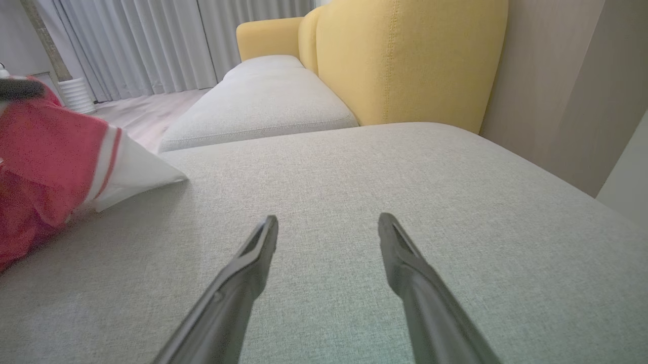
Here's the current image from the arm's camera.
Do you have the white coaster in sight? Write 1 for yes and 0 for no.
0
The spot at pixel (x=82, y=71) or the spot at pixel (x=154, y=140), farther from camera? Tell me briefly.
The spot at pixel (x=82, y=71), I'd say.
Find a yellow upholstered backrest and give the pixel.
(x=405, y=60)
